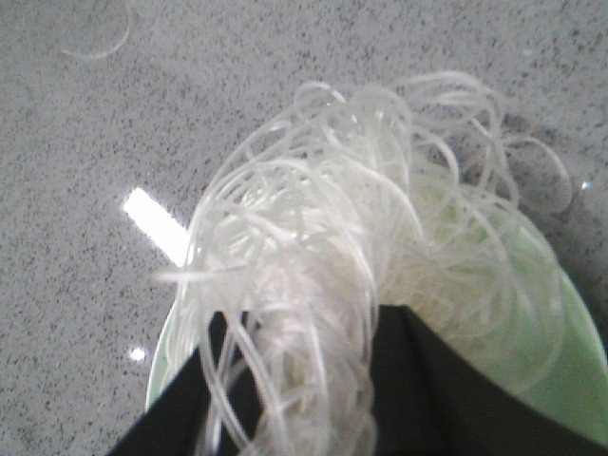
Could you tell me how far apart the spot at (141, 400) and the spot at (201, 317) really are? (in inches) No need to be exact. Answer in a sentence.
They're about 7 in apart.

What distance separates the spot at (455, 283) from the camera? (in inches) No need to be exact. Tell me briefly.
6 in.

From the camera's point of view, is the spot at (201, 317) more than 8.9 in away? Answer yes or no.
No

Depth reading at the spot at (141, 400)? (in inches) No need to be exact. Answer in a sentence.
I'd estimate 10 in.

How far is the spot at (455, 283) from the spot at (193, 182)? (in inches) No need to be exact. Tell me briefly.
Close to 7 in.

Let me know whether the spot at (464, 283) is farther from the camera than 11 in. Answer yes or no.
No

